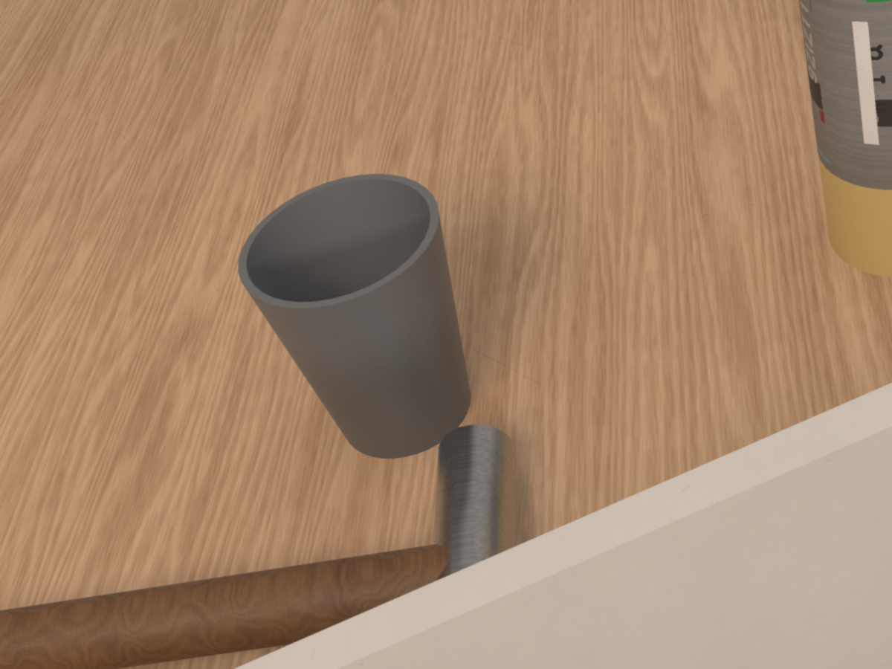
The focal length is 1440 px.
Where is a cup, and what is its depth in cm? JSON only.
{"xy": [376, 331], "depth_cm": 47.2}
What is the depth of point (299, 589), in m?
0.452
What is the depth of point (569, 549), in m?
0.310
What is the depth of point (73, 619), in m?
0.468
